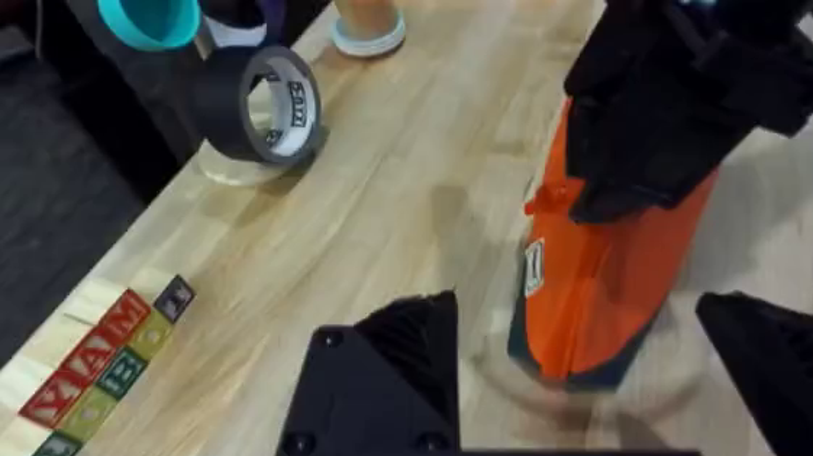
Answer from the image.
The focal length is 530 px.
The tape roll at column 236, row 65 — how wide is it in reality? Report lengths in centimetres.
~10.4 cm
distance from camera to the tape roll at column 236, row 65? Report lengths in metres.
~0.395 m
